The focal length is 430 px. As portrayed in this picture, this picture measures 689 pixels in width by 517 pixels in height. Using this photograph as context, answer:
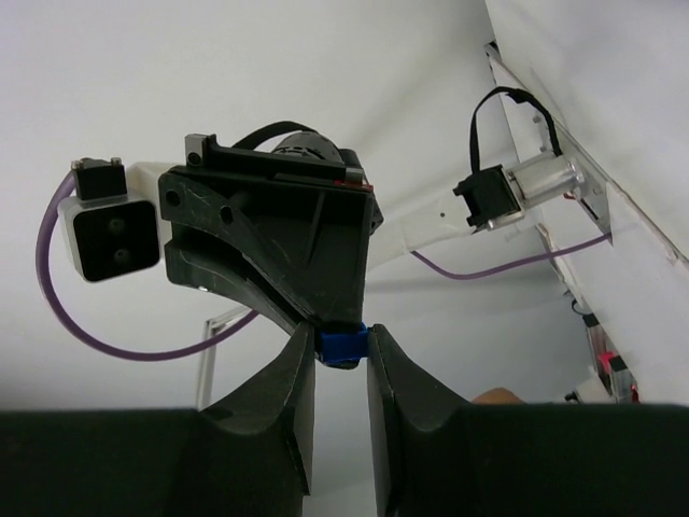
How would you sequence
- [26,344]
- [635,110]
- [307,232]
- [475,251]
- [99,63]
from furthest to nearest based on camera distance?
[26,344] > [475,251] > [99,63] > [635,110] > [307,232]

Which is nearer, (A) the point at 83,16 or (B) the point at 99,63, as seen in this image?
(A) the point at 83,16

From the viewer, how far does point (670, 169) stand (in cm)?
35.3

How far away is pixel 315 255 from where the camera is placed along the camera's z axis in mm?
169

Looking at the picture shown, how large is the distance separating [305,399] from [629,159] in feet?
1.52

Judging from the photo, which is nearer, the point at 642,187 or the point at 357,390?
the point at 642,187

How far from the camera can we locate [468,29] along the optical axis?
0.78m

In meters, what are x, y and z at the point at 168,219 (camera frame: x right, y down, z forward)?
(-0.088, -0.021, 0.202)

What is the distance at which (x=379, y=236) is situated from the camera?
69.1 cm

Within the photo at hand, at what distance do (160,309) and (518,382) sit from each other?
1345mm

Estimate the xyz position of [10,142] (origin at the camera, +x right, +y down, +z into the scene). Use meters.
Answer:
(-0.709, -0.251, 0.868)

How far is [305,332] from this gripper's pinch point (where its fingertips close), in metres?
0.03

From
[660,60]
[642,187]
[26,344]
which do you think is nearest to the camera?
[660,60]

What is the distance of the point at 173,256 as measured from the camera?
0.21m

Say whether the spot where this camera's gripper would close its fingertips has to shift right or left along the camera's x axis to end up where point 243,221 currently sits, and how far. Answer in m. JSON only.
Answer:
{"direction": "left", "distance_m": 0.043}

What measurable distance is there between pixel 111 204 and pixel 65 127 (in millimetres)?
821

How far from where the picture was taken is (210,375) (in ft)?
3.60

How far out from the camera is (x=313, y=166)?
0.682 ft

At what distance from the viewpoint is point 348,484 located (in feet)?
6.98

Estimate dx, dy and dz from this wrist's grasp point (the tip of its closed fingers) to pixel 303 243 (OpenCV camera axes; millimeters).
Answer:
(-18, -30, 26)

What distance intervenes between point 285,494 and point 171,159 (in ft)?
3.21

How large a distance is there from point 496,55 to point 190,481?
2.810 ft

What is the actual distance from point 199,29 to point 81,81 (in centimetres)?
25.7

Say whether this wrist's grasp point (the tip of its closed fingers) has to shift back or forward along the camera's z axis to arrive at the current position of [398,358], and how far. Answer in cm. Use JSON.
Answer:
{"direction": "back", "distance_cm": 4.7}

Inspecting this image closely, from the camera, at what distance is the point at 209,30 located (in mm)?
747

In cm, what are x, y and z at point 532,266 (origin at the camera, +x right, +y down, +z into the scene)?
(54.1, 0.8, 127.0)

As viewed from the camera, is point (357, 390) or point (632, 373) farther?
point (357, 390)
